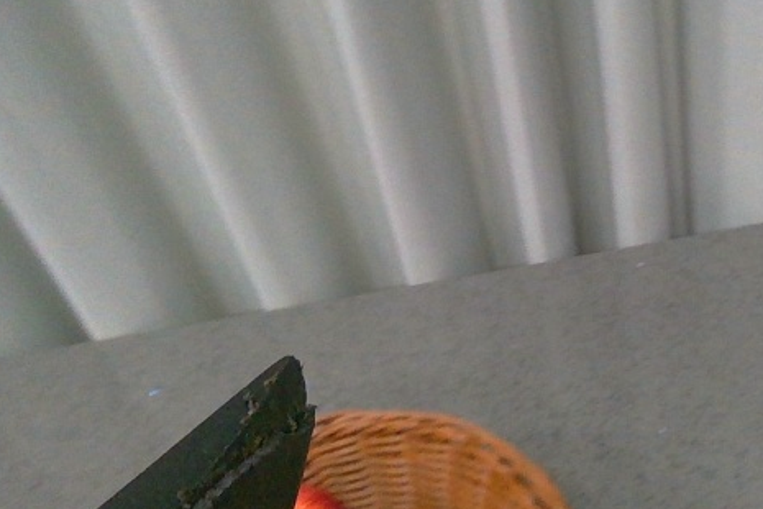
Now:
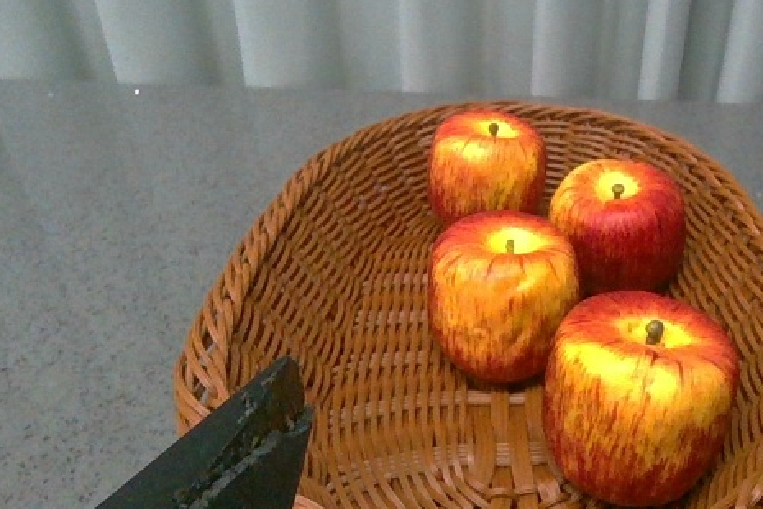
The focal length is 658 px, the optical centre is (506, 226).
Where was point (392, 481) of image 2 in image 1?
out of view
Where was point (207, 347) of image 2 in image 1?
out of view
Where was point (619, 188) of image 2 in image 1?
out of view
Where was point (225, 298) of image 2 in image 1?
out of view
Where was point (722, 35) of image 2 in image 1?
[606, 175]
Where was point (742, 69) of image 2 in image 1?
[636, 210]
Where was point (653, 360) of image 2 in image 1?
out of view
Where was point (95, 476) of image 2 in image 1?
out of view
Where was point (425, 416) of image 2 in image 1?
out of view
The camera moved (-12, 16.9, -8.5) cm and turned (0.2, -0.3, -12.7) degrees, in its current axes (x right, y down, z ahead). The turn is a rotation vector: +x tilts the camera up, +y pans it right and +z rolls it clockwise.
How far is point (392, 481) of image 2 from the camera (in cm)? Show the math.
Same point in image 1: out of view, so can't triangulate
Estimated depth ≈ 24.2 cm
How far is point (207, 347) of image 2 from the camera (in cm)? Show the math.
Same point in image 1: out of view, so can't triangulate
Estimated depth ≈ 23.4 cm
